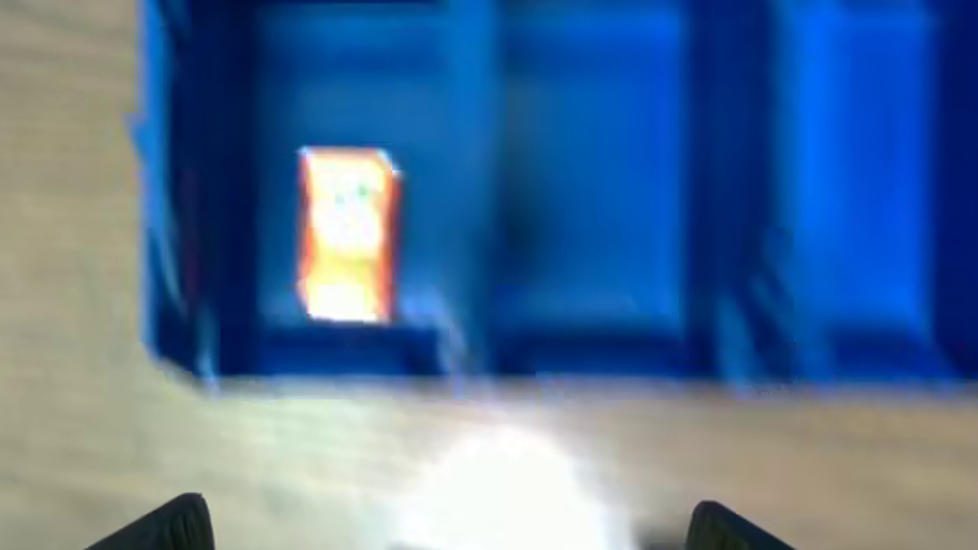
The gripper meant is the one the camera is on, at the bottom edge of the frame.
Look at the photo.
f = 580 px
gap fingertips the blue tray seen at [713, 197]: 7.6in
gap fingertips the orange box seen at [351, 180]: 6.6in
